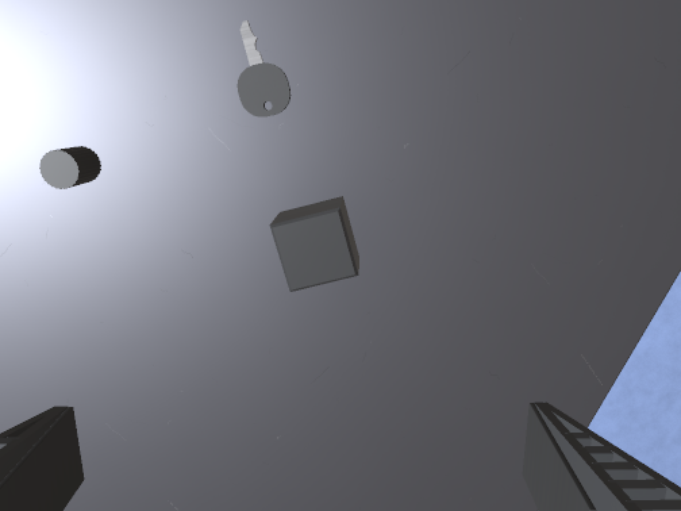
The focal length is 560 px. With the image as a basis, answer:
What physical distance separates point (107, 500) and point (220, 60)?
246 millimetres

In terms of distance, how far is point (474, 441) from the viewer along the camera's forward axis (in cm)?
29.9

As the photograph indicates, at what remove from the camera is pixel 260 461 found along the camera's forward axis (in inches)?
12.12

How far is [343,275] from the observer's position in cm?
24.4

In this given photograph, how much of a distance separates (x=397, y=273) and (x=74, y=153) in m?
0.16

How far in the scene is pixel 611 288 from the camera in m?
0.27

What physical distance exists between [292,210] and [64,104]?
11.5 centimetres

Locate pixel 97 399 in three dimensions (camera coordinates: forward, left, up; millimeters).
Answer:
(302, 128, -76)

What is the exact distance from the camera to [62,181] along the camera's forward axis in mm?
249

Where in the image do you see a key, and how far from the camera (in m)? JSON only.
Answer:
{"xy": [261, 81], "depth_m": 0.251}

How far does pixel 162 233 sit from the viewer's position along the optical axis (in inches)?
10.85

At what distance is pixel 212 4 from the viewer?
246mm

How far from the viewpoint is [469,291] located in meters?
0.28

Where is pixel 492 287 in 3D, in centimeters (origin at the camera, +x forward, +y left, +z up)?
(27.5, -7.6, -1.6)

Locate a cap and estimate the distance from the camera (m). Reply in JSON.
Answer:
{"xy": [69, 166], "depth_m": 0.247}

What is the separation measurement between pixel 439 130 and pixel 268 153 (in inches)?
3.19

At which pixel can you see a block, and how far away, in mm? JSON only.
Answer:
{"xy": [315, 244], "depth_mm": 241}
